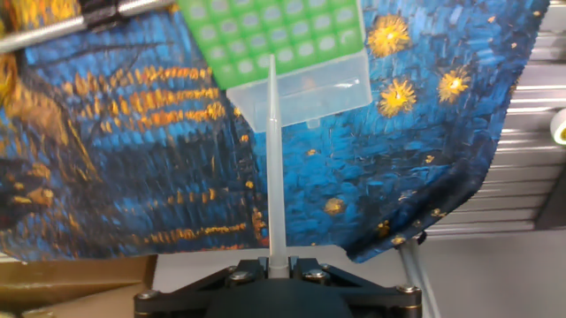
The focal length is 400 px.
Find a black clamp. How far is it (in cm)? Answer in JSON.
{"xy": [103, 17], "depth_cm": 40.0}
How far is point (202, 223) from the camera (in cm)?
71.7
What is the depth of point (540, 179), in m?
0.675
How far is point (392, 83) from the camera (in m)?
0.509
